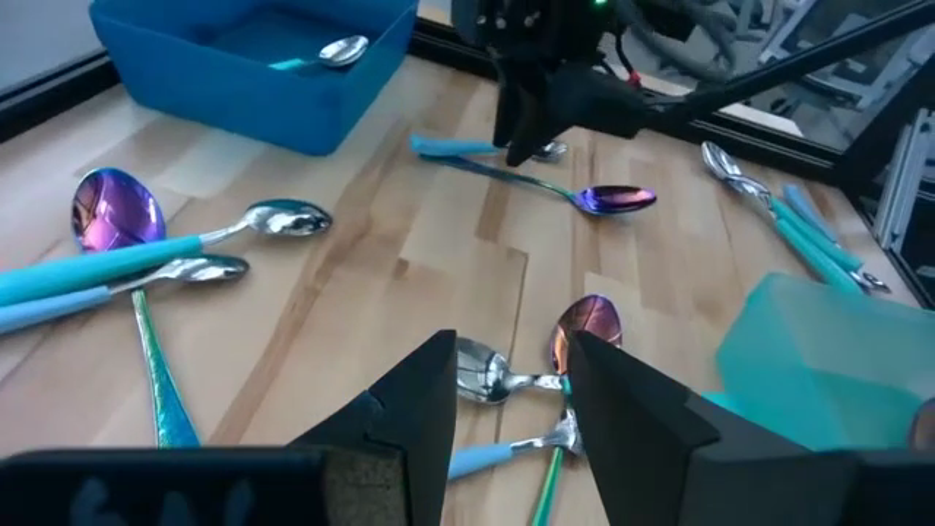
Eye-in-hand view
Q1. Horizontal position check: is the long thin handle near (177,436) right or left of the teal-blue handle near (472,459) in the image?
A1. left

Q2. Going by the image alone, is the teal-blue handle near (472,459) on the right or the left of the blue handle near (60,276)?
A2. right

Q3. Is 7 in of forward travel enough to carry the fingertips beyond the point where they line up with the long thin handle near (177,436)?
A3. yes

